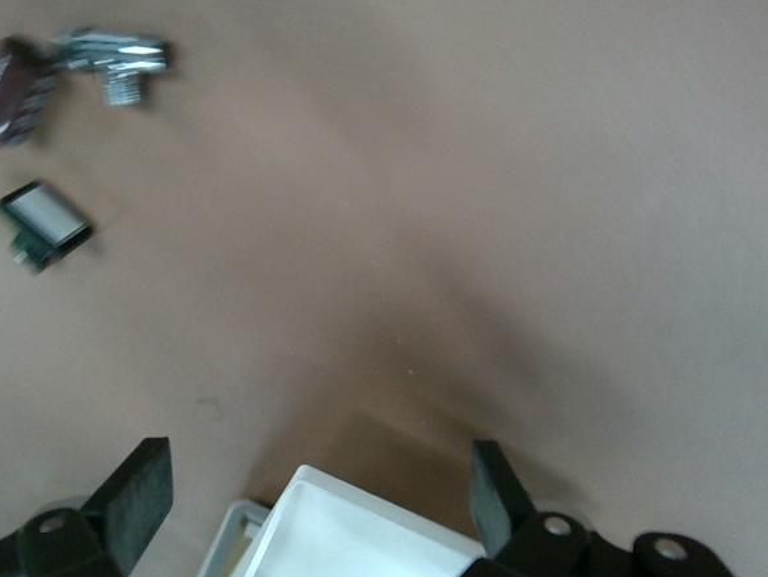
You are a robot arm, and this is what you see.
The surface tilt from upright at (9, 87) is 87 degrees.
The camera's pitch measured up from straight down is 32 degrees.
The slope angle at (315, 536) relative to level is 15 degrees.
